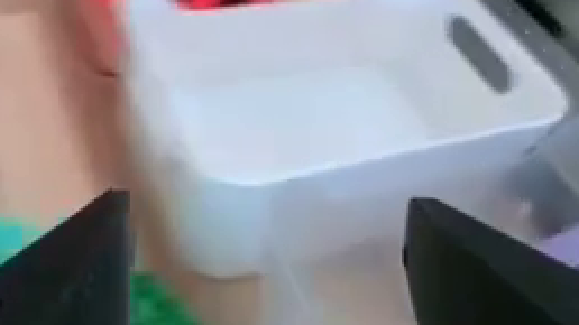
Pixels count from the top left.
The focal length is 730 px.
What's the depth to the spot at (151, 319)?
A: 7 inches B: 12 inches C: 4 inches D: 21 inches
B

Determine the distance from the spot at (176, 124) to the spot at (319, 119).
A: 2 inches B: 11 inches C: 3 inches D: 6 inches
D

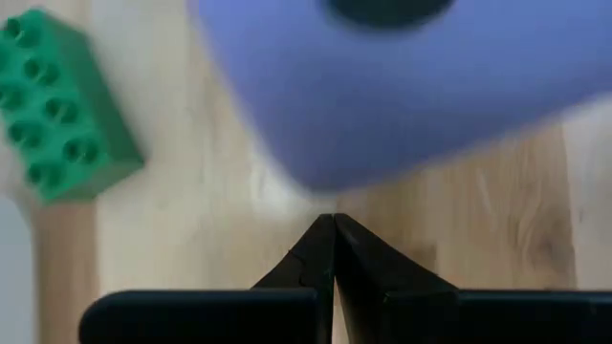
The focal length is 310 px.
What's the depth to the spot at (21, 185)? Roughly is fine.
5 inches.

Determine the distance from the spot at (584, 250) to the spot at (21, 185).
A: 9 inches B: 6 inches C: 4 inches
A

